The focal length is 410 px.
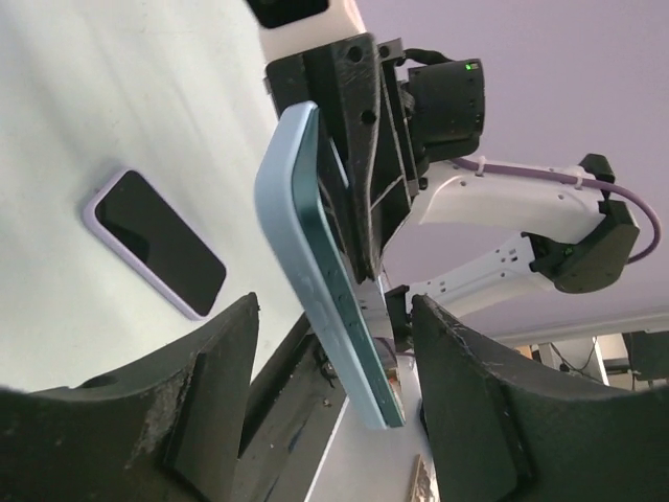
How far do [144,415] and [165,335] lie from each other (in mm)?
333

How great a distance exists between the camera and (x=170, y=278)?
375 millimetres

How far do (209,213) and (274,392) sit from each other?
0.739 feet

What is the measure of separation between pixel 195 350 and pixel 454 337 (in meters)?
0.061

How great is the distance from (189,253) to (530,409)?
15.27 inches

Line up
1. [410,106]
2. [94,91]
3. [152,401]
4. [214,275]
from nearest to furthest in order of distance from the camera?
[152,401], [410,106], [94,91], [214,275]

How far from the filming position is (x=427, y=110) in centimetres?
28.8

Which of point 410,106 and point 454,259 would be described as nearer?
point 410,106

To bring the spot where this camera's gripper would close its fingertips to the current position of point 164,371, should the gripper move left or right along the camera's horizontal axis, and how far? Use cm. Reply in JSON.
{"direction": "left", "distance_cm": 3.2}

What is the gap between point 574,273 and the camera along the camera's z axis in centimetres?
41.3

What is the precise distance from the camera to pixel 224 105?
1.759ft

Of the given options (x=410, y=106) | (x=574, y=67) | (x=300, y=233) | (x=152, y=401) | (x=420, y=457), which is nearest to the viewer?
(x=152, y=401)

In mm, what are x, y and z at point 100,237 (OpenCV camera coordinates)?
(-193, -13, 329)

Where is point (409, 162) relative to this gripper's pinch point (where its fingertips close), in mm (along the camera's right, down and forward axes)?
(45, -74, 100)

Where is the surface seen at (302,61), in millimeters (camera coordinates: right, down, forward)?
(-19, -101, 212)

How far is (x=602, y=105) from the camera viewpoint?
705 millimetres

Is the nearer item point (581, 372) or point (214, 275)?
point (214, 275)

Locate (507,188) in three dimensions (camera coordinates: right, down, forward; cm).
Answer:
(15.2, -5.9, 36.5)

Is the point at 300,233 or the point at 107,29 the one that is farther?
the point at 107,29

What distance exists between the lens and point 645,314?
2.807 ft

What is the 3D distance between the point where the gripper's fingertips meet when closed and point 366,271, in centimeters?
4.8

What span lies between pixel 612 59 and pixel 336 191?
72.1 centimetres

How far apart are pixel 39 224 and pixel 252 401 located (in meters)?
0.275

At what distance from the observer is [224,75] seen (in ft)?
1.806

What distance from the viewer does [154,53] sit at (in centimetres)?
44.0

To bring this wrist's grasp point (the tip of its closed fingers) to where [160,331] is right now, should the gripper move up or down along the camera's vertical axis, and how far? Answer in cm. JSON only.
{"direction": "down", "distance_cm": 5.1}

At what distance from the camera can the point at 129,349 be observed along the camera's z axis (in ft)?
1.090
